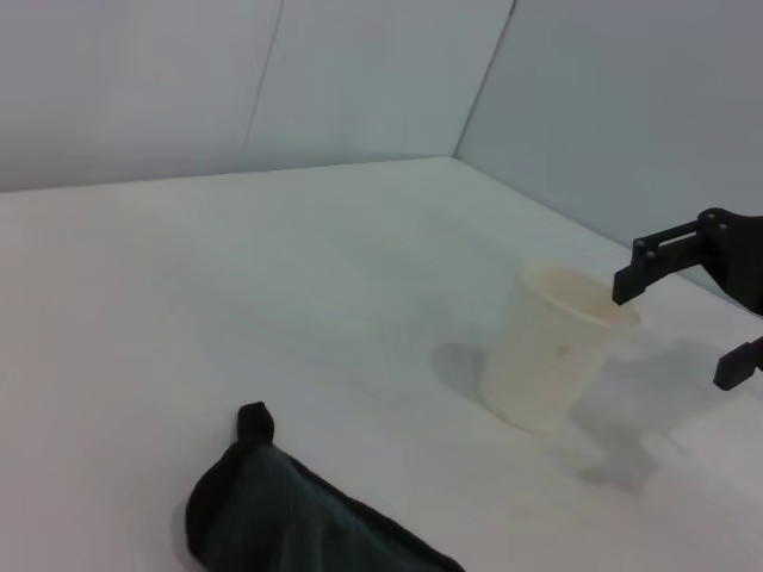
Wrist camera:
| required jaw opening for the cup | 5.7 cm. |
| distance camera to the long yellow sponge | Not visible. |
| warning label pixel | Not visible. |
